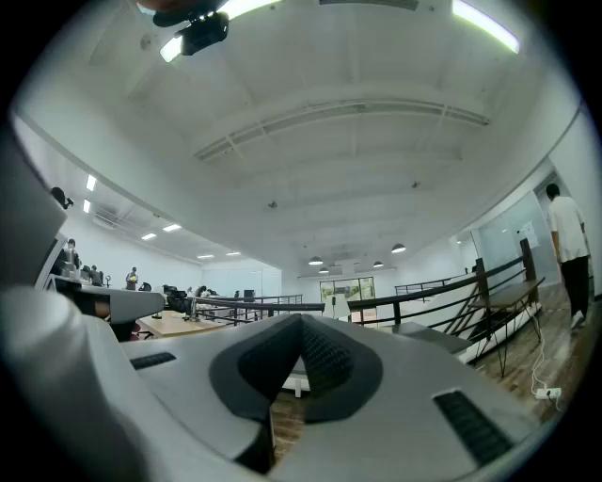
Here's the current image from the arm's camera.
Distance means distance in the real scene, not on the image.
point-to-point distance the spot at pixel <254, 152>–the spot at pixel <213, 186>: 1.03 metres
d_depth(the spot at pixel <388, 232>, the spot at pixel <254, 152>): 2.99 metres
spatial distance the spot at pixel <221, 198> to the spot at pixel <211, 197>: 0.28 metres
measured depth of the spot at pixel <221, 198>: 2.68 metres
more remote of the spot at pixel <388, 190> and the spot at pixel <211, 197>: the spot at pixel <388, 190>
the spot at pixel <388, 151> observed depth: 2.28 metres
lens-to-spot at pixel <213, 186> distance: 2.45 metres
